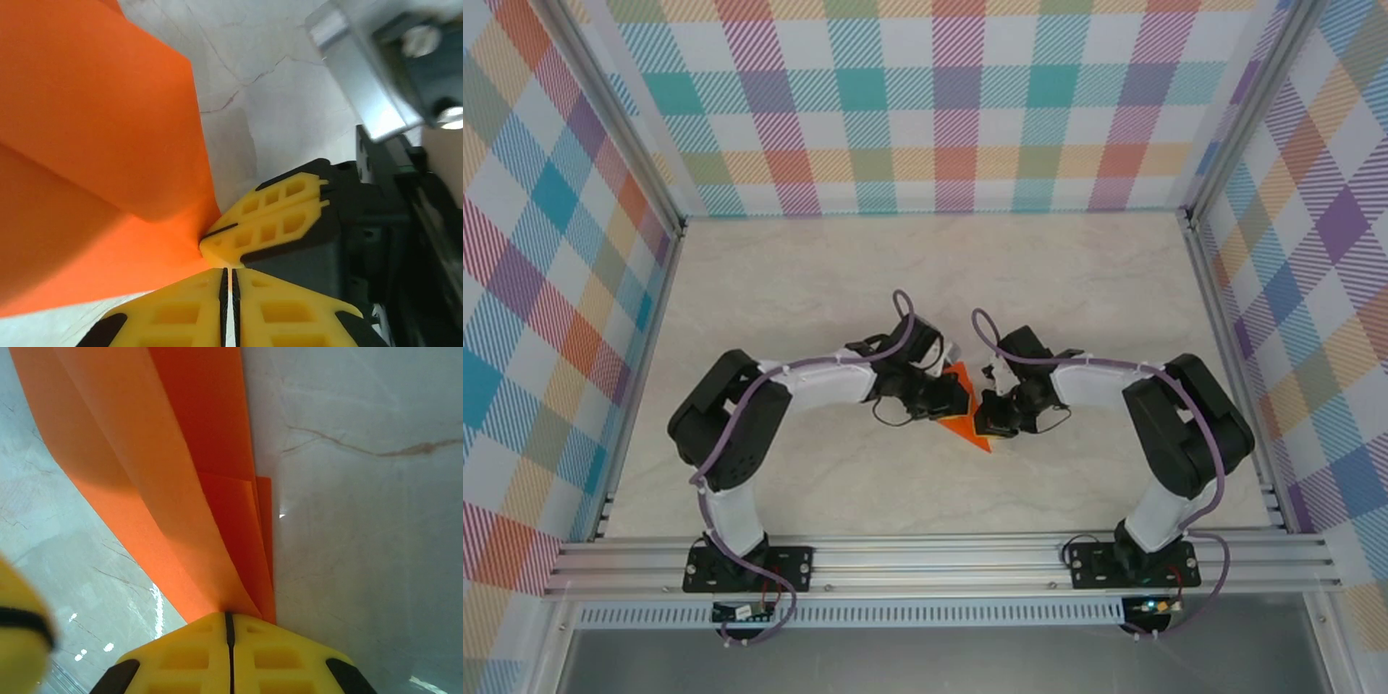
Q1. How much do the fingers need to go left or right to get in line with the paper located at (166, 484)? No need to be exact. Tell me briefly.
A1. Just about 2 centimetres to the left.

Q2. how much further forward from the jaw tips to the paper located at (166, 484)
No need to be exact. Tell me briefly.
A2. Approximately 1 centimetre.

